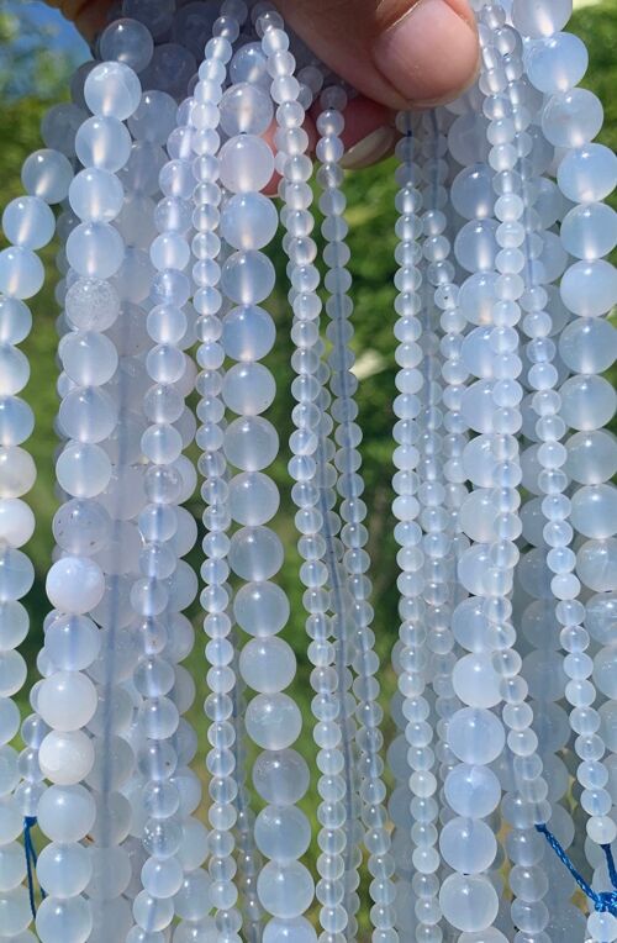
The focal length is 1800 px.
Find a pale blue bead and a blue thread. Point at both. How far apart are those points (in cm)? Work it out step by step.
Pale blue bead: at (557, 63), depth: about 29.1 cm
Blue thread: at (31, 860), depth: about 30.4 cm
Gap across the image: about 15.7 cm
Depth gap = 30.4 - 29.1 = 1.3 cm
Total distance = sqrt(gap across the image^2 + depth gap^2) = sqrt(15.7^2 + 1.3^2) = 15.8 cm
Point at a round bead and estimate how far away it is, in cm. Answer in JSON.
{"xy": [112, 90], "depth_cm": 29.7}
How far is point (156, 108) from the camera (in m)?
0.312
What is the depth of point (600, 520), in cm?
28.5
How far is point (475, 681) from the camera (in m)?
0.280
